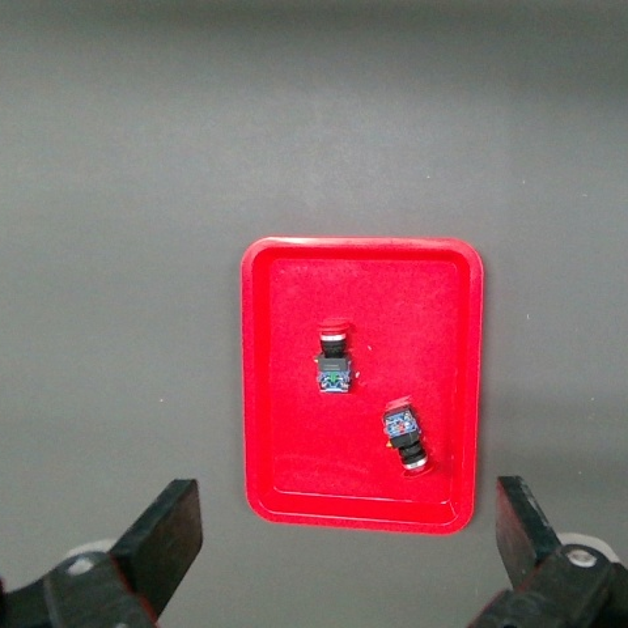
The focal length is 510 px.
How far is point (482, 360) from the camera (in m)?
0.57
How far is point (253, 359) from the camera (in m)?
0.58
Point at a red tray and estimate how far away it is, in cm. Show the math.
Location: (408, 295)
Edge pixels: (361, 238), (361, 527)
Apparent size = 527 − 238 = 289 px
True size ≈ 33.4 cm
Depth = focal length × true size ÷ apparent size = 510 × 33.4 ÷ 289 = 58.9 cm
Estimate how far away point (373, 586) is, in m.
0.62
